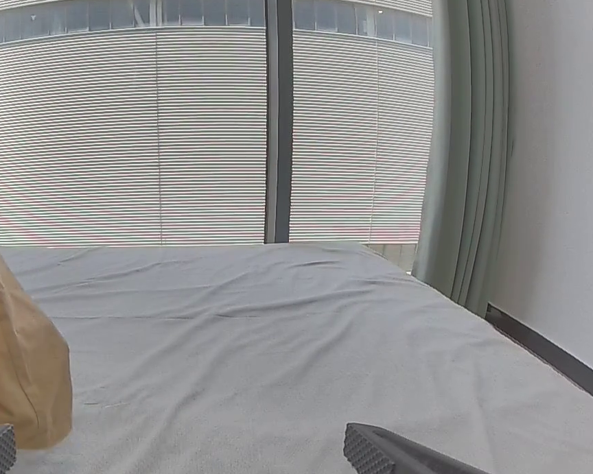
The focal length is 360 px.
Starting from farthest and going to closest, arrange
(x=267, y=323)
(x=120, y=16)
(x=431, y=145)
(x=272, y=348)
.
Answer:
(x=431, y=145)
(x=120, y=16)
(x=267, y=323)
(x=272, y=348)

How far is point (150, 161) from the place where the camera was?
4.734 ft

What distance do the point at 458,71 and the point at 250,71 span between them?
36.56 inches

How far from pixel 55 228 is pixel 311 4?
1.524 meters

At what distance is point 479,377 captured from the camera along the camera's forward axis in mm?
656

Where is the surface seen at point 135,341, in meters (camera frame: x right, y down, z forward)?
(-0.318, 0.215, 0.652)

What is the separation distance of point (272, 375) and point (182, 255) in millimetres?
786

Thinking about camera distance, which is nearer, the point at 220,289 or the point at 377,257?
the point at 220,289

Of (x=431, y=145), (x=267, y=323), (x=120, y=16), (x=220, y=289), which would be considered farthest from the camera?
(x=431, y=145)

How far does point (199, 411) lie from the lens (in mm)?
488

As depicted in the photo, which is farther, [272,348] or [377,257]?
[377,257]

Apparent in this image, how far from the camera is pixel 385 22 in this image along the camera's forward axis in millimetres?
1547

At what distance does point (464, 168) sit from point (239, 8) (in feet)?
4.006

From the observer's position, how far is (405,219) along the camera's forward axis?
5.751 feet

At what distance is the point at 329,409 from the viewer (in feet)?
1.753

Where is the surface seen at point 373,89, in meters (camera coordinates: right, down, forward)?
(0.368, -0.649, 1.587)

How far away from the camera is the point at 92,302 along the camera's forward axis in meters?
0.792

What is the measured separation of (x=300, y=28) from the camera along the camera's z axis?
4.720ft

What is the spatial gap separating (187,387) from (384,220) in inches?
53.38

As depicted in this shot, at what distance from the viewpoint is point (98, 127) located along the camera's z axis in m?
1.334

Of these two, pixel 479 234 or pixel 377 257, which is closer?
pixel 377 257

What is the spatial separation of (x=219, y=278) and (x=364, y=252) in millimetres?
672

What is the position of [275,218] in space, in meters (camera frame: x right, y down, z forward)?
(-0.088, -0.080, 1.554)
